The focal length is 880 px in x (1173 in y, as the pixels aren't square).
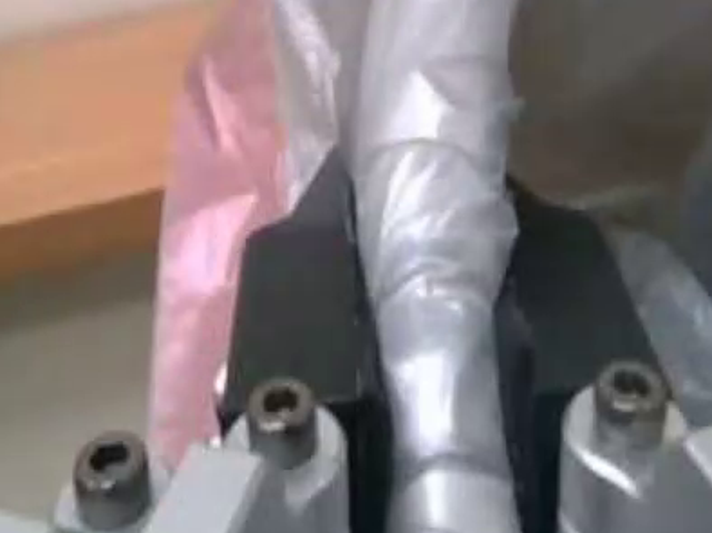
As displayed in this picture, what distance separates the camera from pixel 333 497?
92 millimetres

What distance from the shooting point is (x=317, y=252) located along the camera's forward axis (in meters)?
0.12

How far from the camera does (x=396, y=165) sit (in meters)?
0.11

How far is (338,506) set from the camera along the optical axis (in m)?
0.09

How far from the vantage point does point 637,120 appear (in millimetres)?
155

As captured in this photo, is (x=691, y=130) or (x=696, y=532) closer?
(x=696, y=532)

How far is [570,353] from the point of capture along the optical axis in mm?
100

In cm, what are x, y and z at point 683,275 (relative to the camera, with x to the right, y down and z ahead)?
(6.4, 0.1, 17.4)

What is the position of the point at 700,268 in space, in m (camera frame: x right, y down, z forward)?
(0.067, 0.000, 0.173)

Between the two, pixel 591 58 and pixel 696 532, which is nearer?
pixel 696 532

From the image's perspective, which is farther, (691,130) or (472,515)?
(691,130)

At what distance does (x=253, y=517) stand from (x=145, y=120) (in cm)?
29.3

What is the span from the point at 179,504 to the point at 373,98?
0.06 metres

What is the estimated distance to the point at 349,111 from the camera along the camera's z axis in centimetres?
13.1

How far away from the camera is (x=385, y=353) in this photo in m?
0.11

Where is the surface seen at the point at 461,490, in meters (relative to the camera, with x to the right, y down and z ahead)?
(0.012, 0.019, 0.101)

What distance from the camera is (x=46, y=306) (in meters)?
0.29

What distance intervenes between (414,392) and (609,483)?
0.03 m

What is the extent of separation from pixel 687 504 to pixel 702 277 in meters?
0.10

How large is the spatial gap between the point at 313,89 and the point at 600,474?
0.07 m

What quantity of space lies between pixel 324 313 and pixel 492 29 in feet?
0.12
